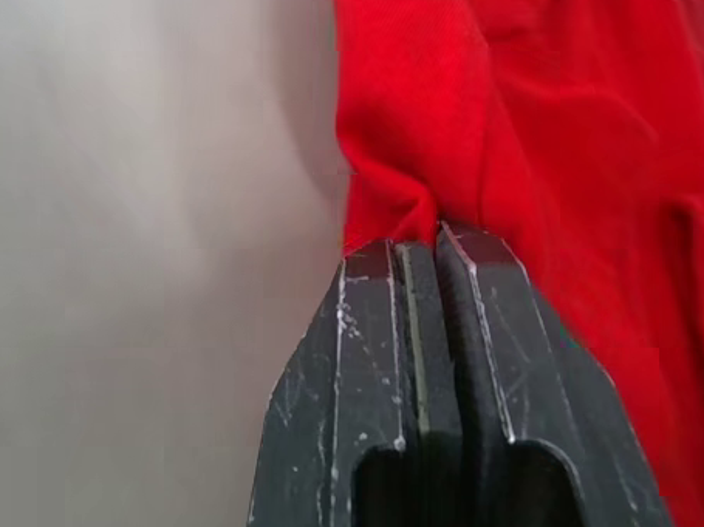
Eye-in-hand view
> Which is at less depth: the spot at pixel 491,455 or the pinched cloth at 399,201?
the spot at pixel 491,455
> For this image, determine the depth of the spot at pixel 141,147. A rough figure will do.
approx. 4 in
> Could you estimate how far the spot at pixel 90,407 is from the camera? A rough figure will do.
approx. 3 in
> Tell me how far into the scene the spot at pixel 71,102 sits, measured from the camera. A rough figure will do.
approx. 4 in
> Looking at this photo, what's the depth of the spot at pixel 141,323? A rough figure will do.
approx. 3 in
